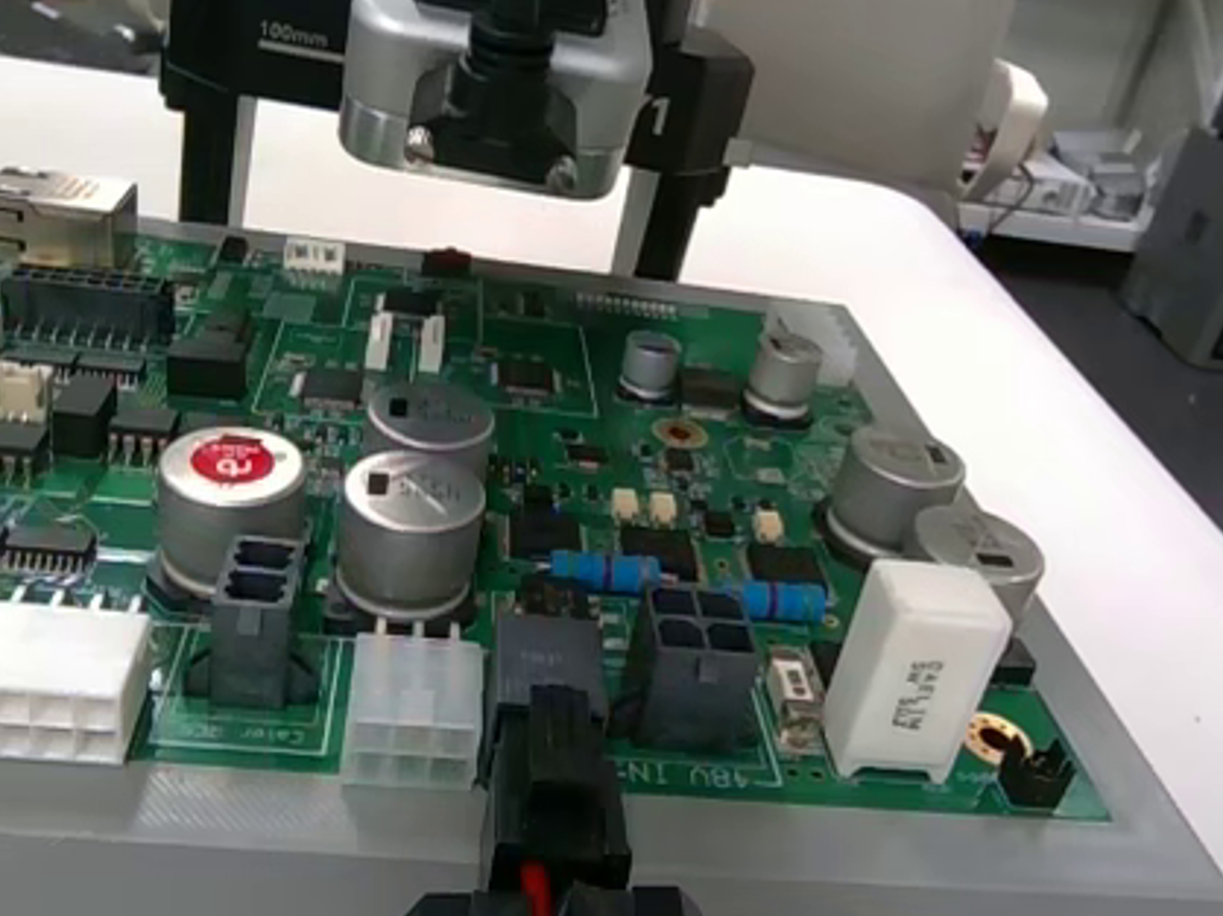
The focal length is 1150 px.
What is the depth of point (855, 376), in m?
0.230
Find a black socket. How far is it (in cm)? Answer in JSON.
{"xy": [551, 659], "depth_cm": 12.8}
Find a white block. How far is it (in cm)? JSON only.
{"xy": [914, 671], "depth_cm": 12.7}
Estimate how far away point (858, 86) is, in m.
1.770
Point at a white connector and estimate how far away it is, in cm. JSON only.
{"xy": [416, 730], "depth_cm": 12.0}
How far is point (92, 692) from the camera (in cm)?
11.7
